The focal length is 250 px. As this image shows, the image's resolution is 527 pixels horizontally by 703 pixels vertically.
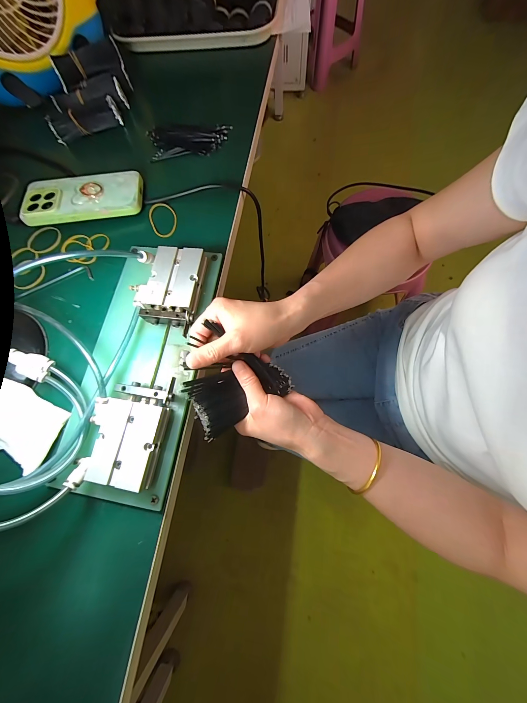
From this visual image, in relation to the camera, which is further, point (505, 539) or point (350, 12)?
point (350, 12)

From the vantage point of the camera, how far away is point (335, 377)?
1.695ft

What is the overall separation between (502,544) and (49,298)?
0.539 meters

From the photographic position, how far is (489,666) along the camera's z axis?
0.770 m

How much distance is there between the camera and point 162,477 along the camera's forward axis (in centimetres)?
24.0

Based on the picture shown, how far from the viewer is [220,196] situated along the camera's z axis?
1.134 ft

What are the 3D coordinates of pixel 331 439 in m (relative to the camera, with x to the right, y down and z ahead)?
(0.066, 0.085, 0.243)

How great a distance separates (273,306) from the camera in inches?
9.86

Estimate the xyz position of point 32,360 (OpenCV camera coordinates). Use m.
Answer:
(-0.229, 0.009, 0.250)

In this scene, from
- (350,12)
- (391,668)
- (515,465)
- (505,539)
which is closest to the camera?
(515,465)

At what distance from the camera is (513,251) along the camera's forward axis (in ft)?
0.595

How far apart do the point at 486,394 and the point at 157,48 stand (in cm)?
72.4

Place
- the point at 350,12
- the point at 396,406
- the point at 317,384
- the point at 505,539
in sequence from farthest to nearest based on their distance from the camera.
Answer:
1. the point at 350,12
2. the point at 317,384
3. the point at 396,406
4. the point at 505,539

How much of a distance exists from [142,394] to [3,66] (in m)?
0.564

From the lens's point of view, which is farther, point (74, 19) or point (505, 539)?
point (74, 19)

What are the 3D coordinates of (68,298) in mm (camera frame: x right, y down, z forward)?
(-245, -66, 317)

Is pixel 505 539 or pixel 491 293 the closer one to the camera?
pixel 491 293

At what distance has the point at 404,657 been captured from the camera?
78.2 cm

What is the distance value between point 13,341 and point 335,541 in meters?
1.003

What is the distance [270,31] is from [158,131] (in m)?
0.284

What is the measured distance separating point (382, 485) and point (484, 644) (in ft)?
3.740

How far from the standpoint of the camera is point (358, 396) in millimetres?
524

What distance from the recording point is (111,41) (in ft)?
1.255
